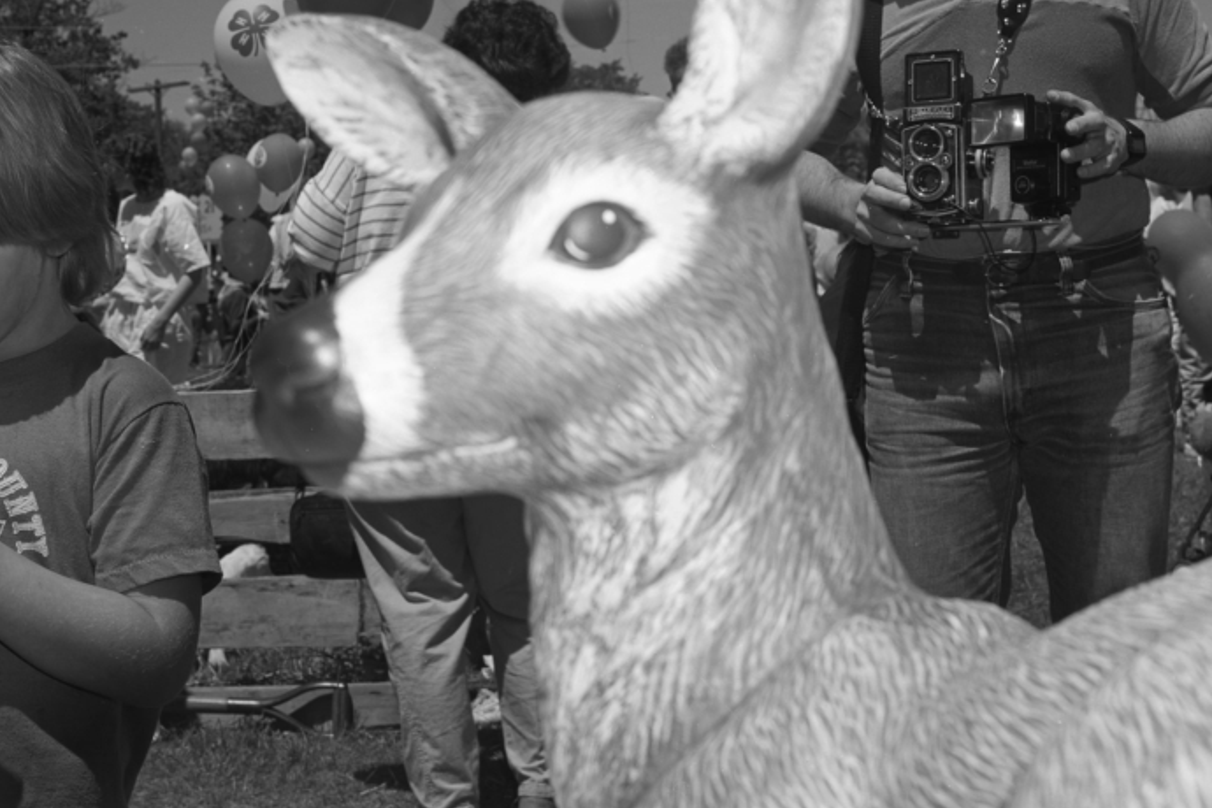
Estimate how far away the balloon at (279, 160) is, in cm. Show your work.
Opposite edges: (263, 138), (288, 189)
Real span ≈ 25.7 cm
Apparent span = √((288 - 263)² + (189 - 138)²) = 57 px
Focal length ≈ 1540 px
Depth = focal length × real span / apparent span = 1540 × 25.7 / 57 = 694.4 cm
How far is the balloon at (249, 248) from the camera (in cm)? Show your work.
Opposite edges: (249, 218), (249, 287)
Real span ≈ 31.1 cm
Apparent span = 287 - 218 = 69 px
Depth = focal length × real span / apparent span = 1540 × 31.1 / 69 = 694.1 cm
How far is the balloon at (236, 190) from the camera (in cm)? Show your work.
Opposite edges: (234, 154), (234, 219)
Real span ≈ 30.6 cm
Apparent span = 219 - 154 = 65 px
Depth = focal length × real span / apparent span = 1540 × 30.6 / 65 = 725.0 cm
